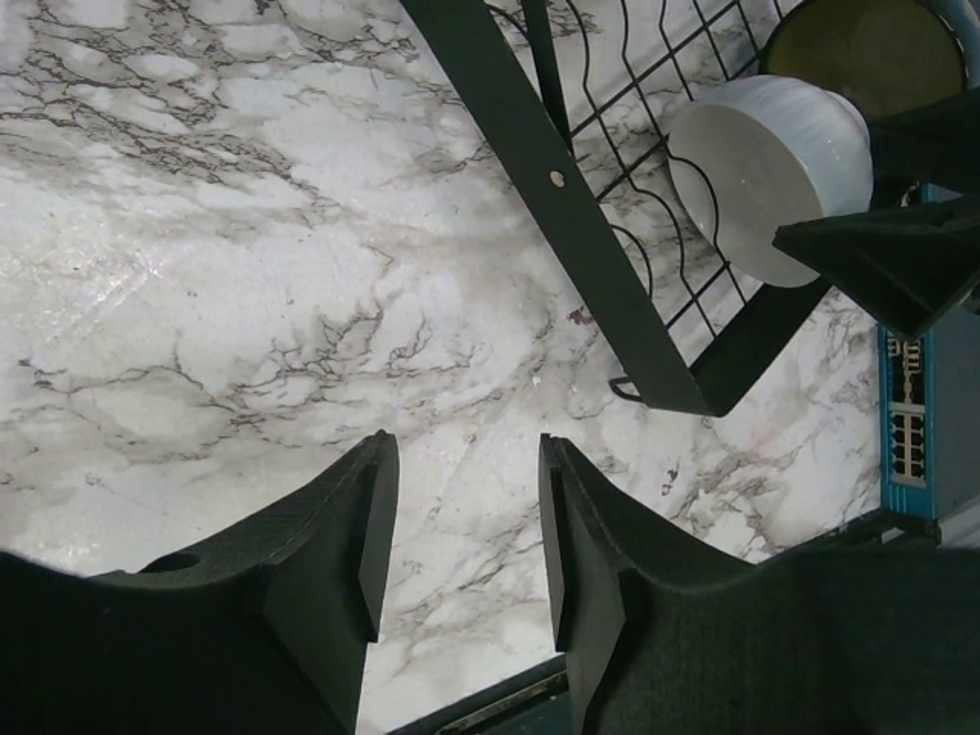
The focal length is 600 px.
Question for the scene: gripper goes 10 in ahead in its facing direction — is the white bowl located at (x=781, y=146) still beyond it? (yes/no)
no
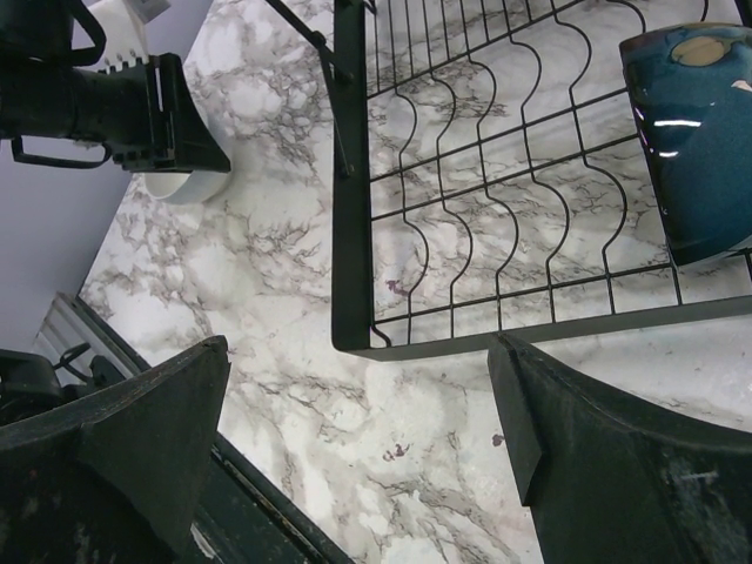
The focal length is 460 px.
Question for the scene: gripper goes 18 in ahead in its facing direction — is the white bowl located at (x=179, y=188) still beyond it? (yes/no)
no
